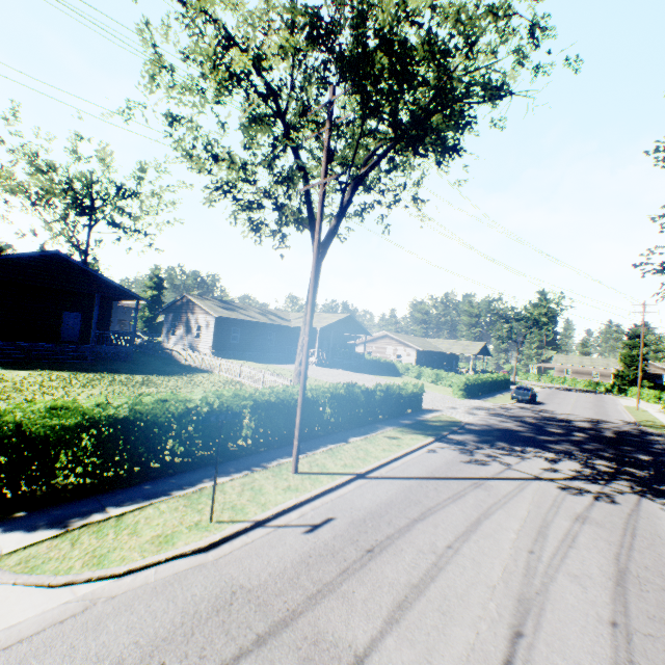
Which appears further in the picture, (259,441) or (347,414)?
(347,414)

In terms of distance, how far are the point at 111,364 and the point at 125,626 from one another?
20265mm

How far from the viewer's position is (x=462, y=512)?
874cm

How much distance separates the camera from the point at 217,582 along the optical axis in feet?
17.9

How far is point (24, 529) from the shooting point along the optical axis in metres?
6.20

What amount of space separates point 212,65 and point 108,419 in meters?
14.5

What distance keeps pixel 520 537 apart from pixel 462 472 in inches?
159

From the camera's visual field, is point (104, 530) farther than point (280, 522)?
No

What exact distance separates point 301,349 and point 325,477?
7901mm

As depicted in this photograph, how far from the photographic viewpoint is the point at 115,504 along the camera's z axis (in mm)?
7332

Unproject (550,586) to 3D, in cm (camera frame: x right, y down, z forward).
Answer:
(404, 472, 618)

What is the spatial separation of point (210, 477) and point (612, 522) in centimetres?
1105

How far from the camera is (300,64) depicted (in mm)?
14047

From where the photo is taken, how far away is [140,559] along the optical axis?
5.69 m

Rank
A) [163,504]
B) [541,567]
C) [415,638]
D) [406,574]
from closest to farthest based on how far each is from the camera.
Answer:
[415,638], [406,574], [541,567], [163,504]

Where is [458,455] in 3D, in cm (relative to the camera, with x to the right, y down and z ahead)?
(522, 509, 1374)

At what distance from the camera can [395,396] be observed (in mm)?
20328

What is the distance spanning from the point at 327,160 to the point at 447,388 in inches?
1408

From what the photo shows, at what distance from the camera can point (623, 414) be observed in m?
32.6

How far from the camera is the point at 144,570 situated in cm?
554

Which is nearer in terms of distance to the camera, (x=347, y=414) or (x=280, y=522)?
(x=280, y=522)

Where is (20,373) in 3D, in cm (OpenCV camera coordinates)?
(-1516, 199, 1614)

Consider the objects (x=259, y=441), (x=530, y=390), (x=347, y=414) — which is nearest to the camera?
(x=259, y=441)
